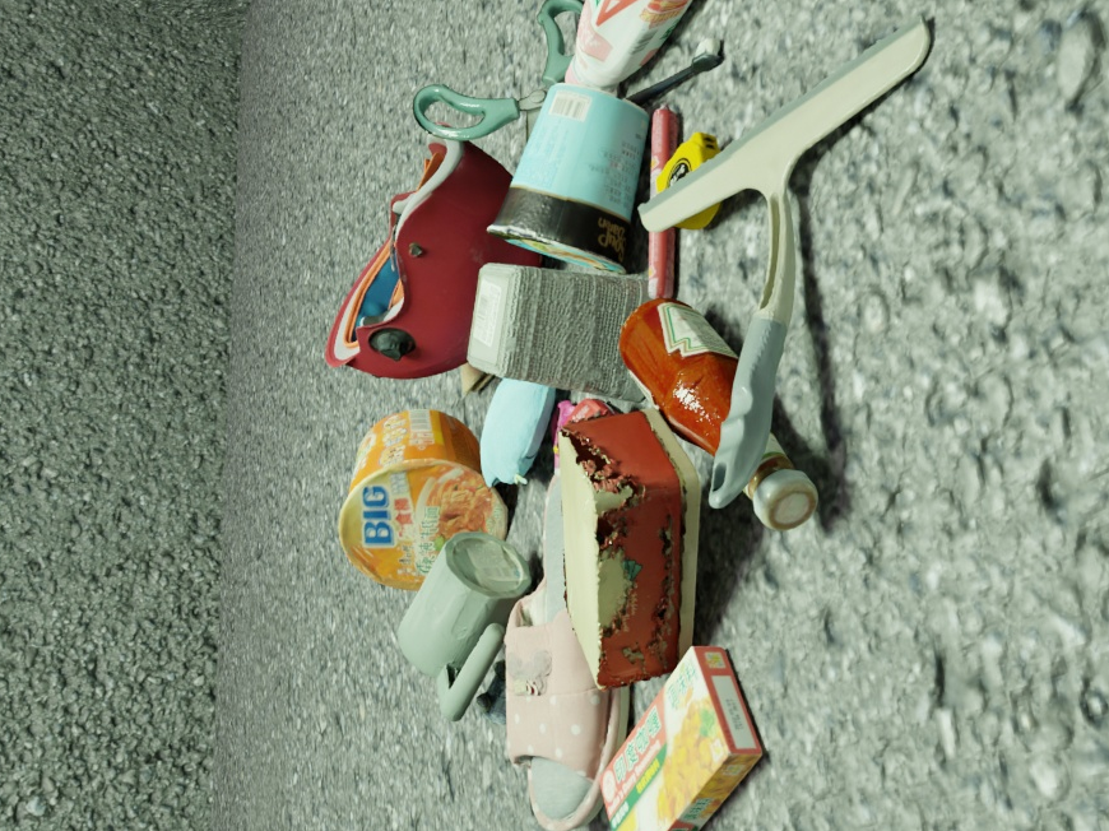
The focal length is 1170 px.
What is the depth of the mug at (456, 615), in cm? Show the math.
Endpoints: (527, 562), (441, 715)
Real size ≈ 14.5 cm
Apparent size = √((527 − 441)² + (715 − 562)²) = 176 px
Distance from the camera = focal length × real size ÷ apparent size = 1170 × 14.5 ÷ 176 = 96.4 cm
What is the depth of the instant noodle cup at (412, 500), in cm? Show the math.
Endpoints: (416, 408), (416, 589)
Real size ≈ 17.0 cm
Apparent size = 589 − 408 = 181 px
Distance from the camera = focal length × real size ÷ apparent size = 1170 × 17.0 ÷ 181 = 109.9 cm
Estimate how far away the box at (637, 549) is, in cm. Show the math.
Endpoints: (625, 413), (641, 681)
Real size ≈ 16.7 cm
Apparent size = √((641 − 625)² + (681 − 413)²) = 268 px
Distance from the camera = focal length × real size ÷ apparent size = 1170 × 16.7 ÷ 268 = 72.9 cm
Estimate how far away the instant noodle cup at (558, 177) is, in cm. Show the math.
Endpoints: (608, 93), (553, 258)
Real size ≈ 13.1 cm
Apparent size = √((608 − 553)² + (258 − 93)²) = 174 px
Distance from the camera = focal length × real size ÷ apparent size = 1170 × 13.1 ÷ 174 = 88.1 cm
